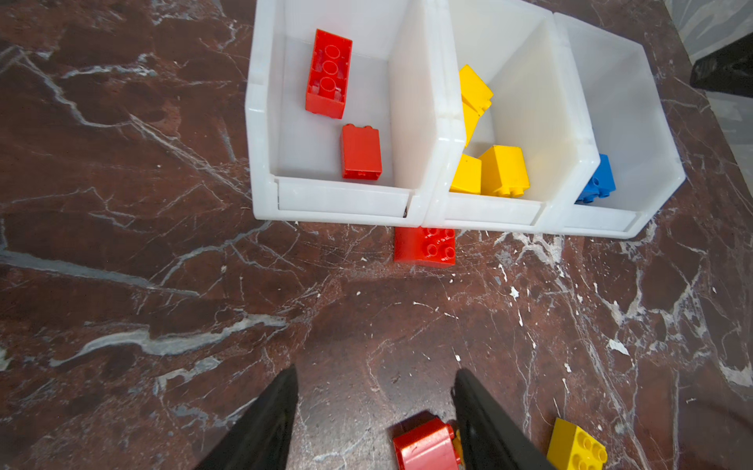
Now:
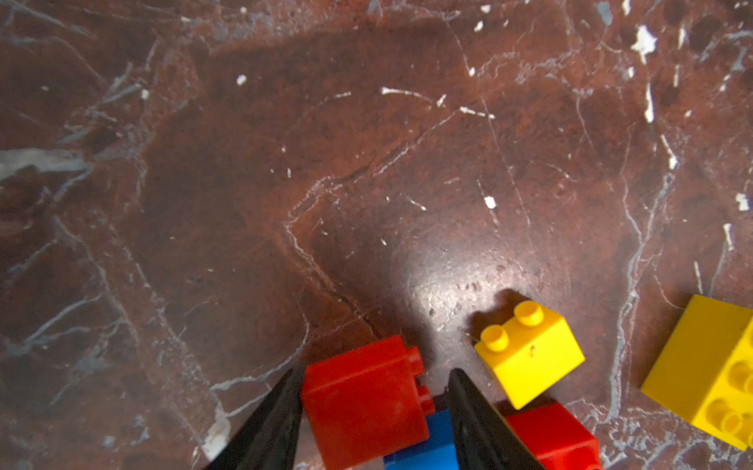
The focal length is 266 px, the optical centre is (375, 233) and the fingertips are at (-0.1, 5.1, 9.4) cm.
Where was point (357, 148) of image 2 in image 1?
[401, 327]
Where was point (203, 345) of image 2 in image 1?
[315, 428]
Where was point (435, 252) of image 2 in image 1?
[433, 382]
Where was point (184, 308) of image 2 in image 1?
[310, 404]
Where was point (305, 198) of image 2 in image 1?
[377, 348]
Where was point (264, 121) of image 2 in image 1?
[365, 311]
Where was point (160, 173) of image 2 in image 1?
[316, 330]
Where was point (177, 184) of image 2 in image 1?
[323, 336]
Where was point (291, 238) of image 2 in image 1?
[368, 368]
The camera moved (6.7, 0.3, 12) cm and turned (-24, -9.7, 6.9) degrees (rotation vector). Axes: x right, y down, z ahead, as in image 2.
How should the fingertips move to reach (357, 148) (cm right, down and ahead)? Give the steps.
Same point in image 1: (401, 327)
Lens distortion: small
Corrected for the turn = (401, 327) rotated by (24, 9.7, -6.9) degrees = (450, 207)
Parallax in x = 450 − 357 = 93 px
Pixels from centre = 450 − 375 = 75 px
Depth = (focal length × move right − pixels from centre × move ahead) ÷ parallax = (266 × 6.7 − 75 × 12) ÷ 93 = (1782.2 − 900) ÷ 93 = 882.2 ÷ 93 = 9.5 cm
Right of the camera ≈ -0.6 cm
Down from the camera ≈ -2.8 cm
Offset = (right, down, depth) − fingertips = (-0.6, -2.8, 9.5) − (-0.1, 5.1, 9.4) = (-0.5, -7.9, 0.1) cm
If I closed now, would that point be between the fingertips? no
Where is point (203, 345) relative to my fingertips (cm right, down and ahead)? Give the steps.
Same point in image 1: (315, 428)
Lens distortion: small
Corrected for the turn = (315, 428) rotated by (24, 9.7, -6.9) degrees = (381, 291)
Parallax in x = 381 − 203 = 178 px
Pixels from centre = 381 − 375 = 6 px
Depth = (focal length × move right − pixels from centre × move ahead) ÷ parallax = (266 × 6.7 − 6 × 12) ÷ 178 = (1782.2 − 72) ÷ 178 = 1710.2 ÷ 178 = 9.6 cm
Right of the camera ≈ -6.2 cm
Down from the camera ≈ 3.8 cm
Offset = (right, down, depth) − fingertips = (-6.2, 3.8, 9.6) − (-0.1, 5.1, 9.4) = (-6.1, -1.3, 0.2) cm
If I closed now, would that point be between the fingertips? no
